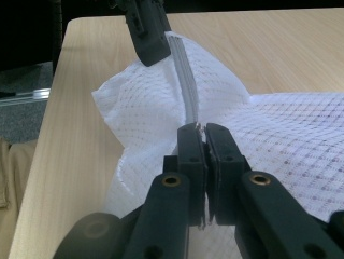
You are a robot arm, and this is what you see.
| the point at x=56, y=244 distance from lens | 16.0 cm |
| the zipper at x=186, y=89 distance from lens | 13.5 cm |
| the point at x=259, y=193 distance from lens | 6.4 cm |
